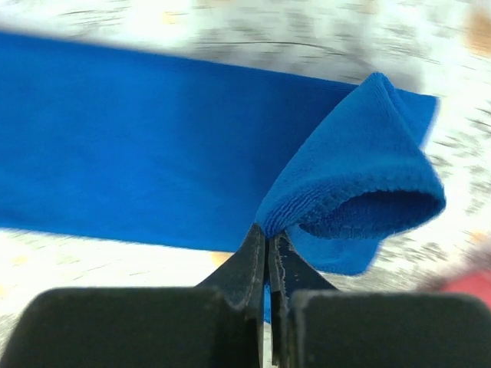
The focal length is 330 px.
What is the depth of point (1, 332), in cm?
30.7
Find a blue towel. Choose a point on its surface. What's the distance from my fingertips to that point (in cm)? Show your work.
Where the fingertips would meet: at (268, 226), depth: about 14.9 cm
Blue towel: at (112, 143), depth: about 24.2 cm
Forward = object depth - fingertip depth = 24.2 - 14.9 = 9.3 cm
Right of the fingertips: about -11.4 cm
Down from the fingertips: about -5.0 cm
Distance = sqrt(forward^2 + right^2 + down^2) = sqrt(9.3^2 + (-11.4)^2 + (-5.0)^2) = 15.5 cm
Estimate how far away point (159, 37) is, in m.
0.220
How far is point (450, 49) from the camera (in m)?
0.242
